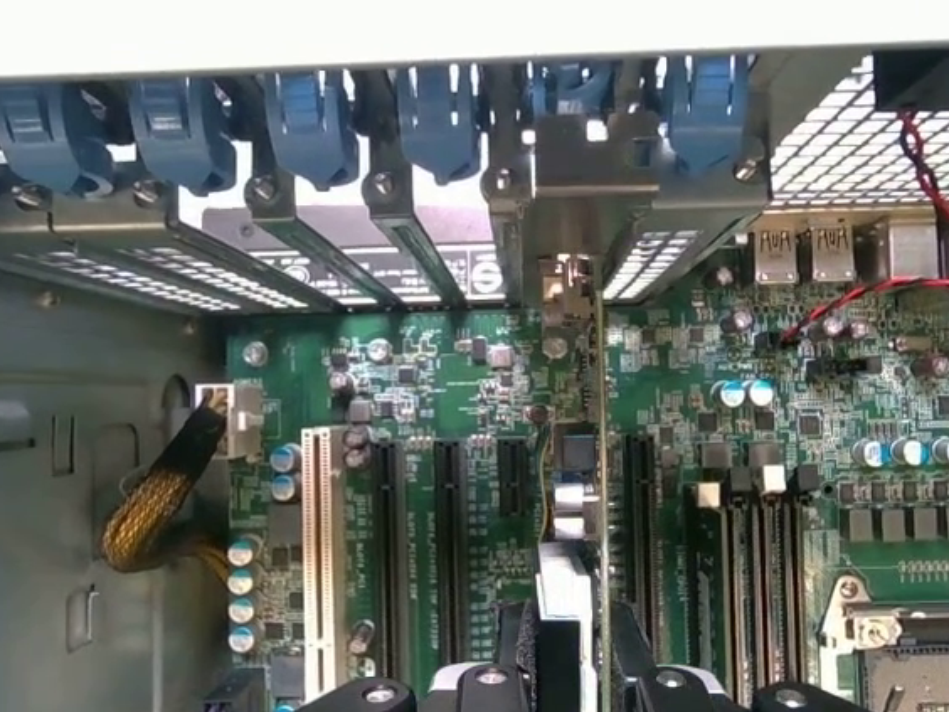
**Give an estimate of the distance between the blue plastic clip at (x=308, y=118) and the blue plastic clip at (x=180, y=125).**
2.0 centimetres

